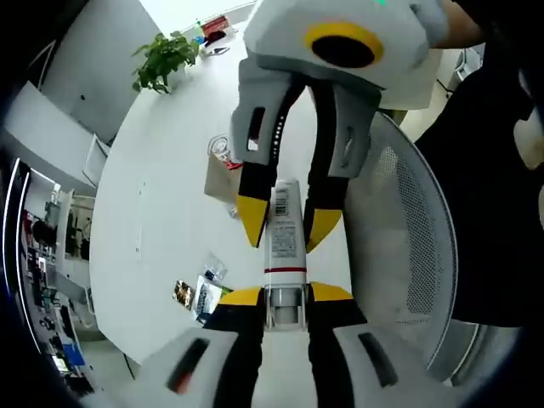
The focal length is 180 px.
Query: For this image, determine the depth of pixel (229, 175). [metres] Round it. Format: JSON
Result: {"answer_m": 0.25}
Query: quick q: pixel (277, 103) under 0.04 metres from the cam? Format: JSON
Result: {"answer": false}
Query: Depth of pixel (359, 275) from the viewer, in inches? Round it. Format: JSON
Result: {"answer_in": 12}
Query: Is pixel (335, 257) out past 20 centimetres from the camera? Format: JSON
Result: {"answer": true}
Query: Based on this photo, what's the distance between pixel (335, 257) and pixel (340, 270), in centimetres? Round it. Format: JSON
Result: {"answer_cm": 3}
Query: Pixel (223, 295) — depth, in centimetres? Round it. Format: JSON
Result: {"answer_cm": 34}
